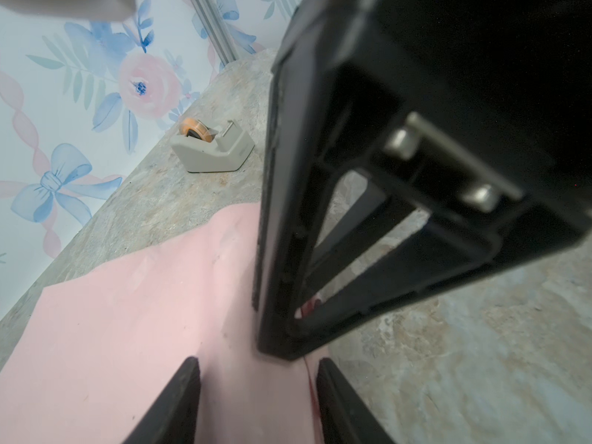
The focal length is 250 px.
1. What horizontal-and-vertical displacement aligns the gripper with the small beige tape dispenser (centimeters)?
left: 6.1 cm, then up: 2.9 cm
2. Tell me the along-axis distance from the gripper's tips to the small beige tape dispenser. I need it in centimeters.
27.5 cm
